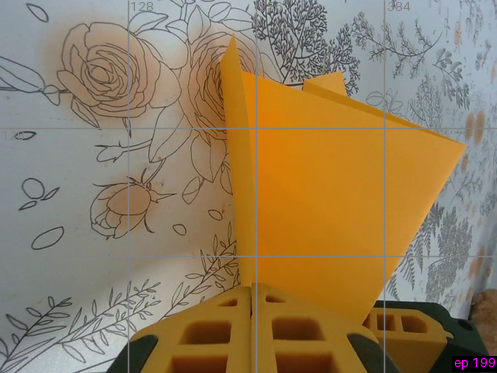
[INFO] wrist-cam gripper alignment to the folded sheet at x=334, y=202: right 2.7 cm, then up 2.4 cm
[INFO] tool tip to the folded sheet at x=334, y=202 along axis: 2.0 cm
